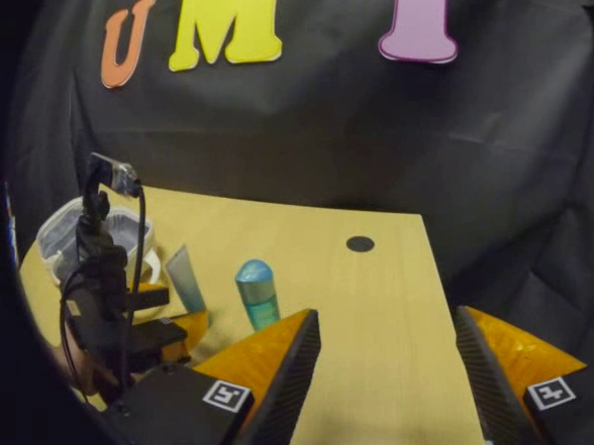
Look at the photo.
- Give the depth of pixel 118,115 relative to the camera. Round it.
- roughly 78 centimetres
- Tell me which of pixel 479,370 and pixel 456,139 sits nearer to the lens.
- pixel 479,370
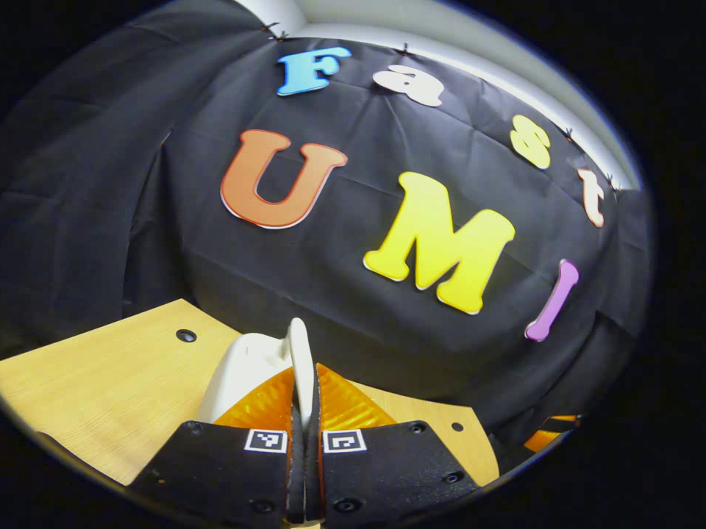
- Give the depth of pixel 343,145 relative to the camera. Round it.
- roughly 51 centimetres
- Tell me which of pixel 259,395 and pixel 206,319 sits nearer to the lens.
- pixel 259,395
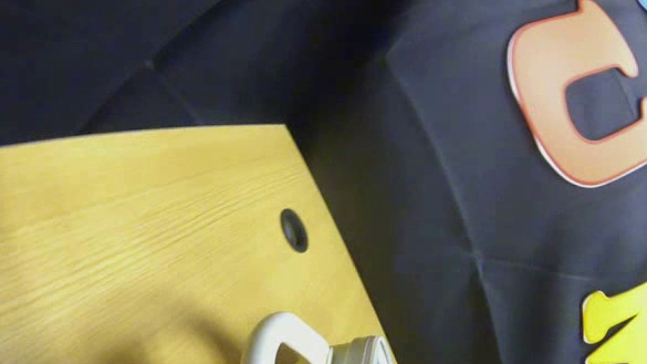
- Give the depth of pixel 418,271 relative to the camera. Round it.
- roughly 48 centimetres
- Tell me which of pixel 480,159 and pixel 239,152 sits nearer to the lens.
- pixel 239,152
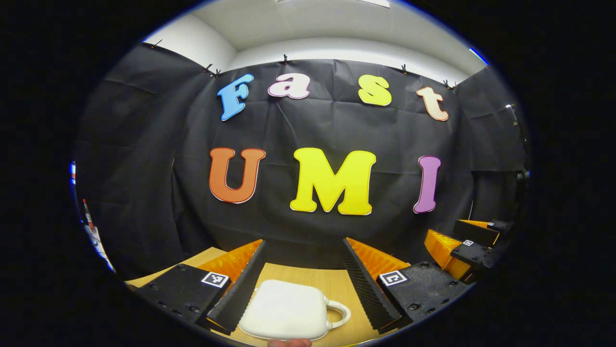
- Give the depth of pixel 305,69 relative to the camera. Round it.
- roughly 65 centimetres
